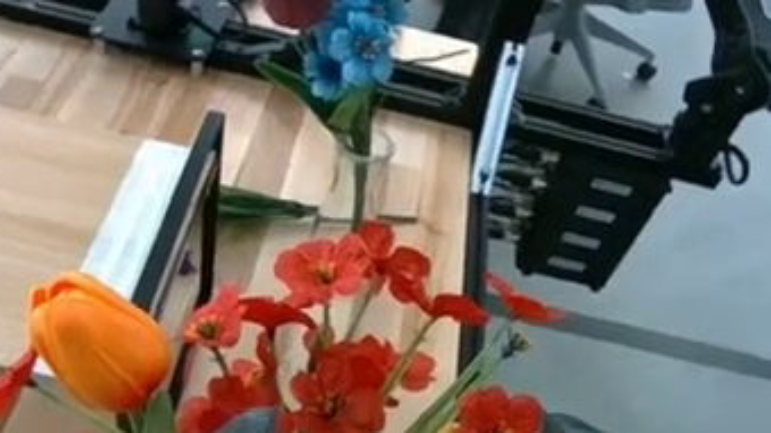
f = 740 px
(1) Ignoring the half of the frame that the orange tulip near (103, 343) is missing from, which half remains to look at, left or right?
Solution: left
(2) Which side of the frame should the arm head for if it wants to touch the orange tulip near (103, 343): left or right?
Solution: left
